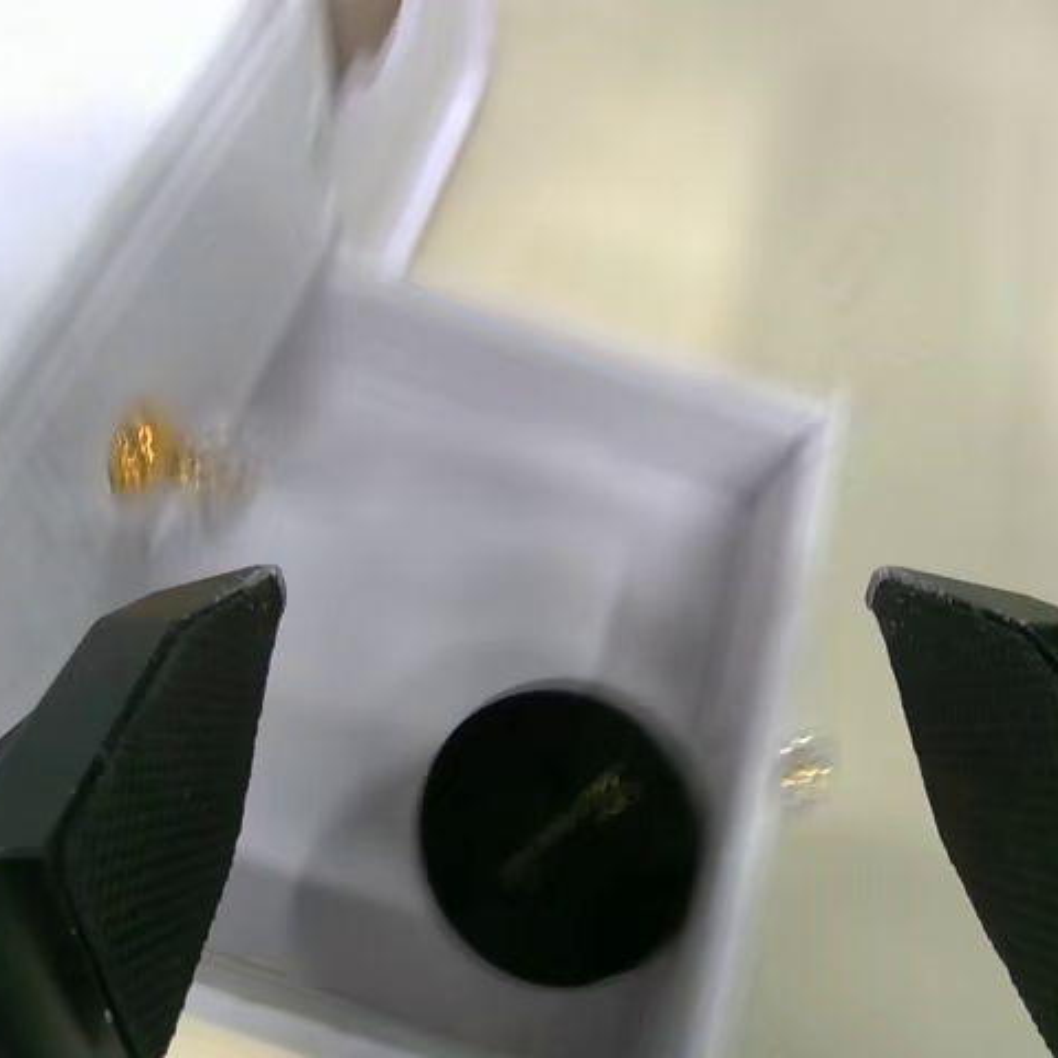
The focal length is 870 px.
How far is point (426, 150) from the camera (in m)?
0.250
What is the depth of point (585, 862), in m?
0.144
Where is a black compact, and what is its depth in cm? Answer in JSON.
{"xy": [558, 821], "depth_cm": 14.6}
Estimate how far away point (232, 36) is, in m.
0.121
